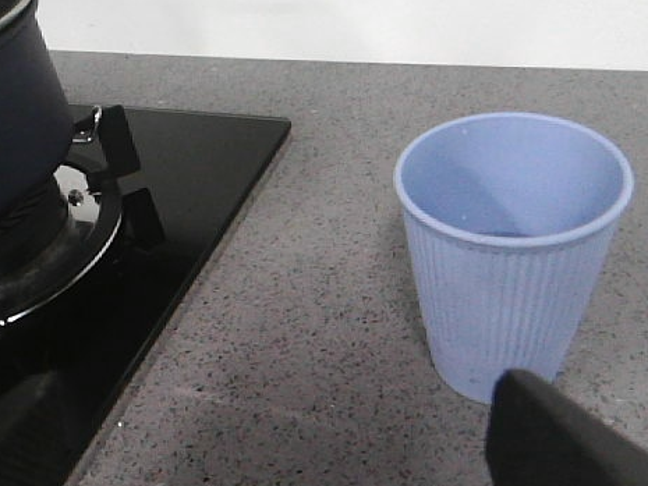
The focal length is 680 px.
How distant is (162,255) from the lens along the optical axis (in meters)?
0.397

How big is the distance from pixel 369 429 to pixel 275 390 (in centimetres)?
5.0

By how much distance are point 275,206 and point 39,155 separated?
14.6cm

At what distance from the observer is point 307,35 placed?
568 mm

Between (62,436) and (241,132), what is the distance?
1.320 feet

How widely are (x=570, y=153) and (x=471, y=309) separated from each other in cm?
7.5

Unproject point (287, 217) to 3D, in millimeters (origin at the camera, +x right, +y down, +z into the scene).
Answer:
(-23, -16, 424)

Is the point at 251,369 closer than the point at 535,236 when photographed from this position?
No

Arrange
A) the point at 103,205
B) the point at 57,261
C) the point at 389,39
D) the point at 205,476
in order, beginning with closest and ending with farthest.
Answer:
the point at 205,476
the point at 57,261
the point at 103,205
the point at 389,39

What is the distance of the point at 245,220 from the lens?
42.6 cm

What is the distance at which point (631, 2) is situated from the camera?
48.5 centimetres

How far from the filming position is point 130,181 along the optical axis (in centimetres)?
46.2

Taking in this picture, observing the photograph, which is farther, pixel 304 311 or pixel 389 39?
pixel 389 39

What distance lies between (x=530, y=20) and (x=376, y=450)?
14.02 inches

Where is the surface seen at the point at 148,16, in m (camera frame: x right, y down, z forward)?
(-0.155, -0.200, 0.594)

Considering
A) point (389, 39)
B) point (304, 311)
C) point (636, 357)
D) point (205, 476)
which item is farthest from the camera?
point (389, 39)

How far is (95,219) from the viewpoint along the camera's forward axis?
0.420 meters

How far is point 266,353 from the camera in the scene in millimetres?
342

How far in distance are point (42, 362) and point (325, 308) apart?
149mm

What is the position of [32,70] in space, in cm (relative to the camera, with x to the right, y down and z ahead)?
(-15.0, -8.9, 34.4)

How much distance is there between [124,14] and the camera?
598mm

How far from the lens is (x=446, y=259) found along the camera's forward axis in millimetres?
244

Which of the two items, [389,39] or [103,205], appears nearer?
[103,205]
